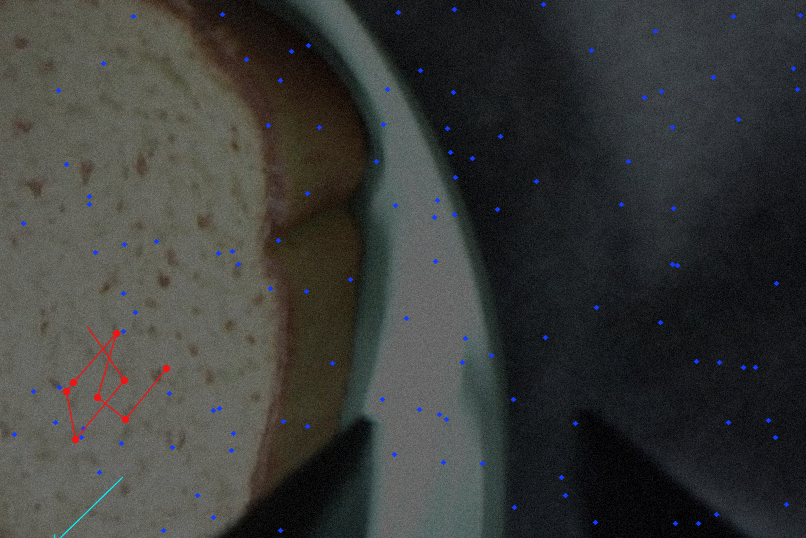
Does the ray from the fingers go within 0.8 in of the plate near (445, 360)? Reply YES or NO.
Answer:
YES.
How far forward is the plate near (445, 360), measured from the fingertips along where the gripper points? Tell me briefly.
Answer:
Around 0.6 in to go.
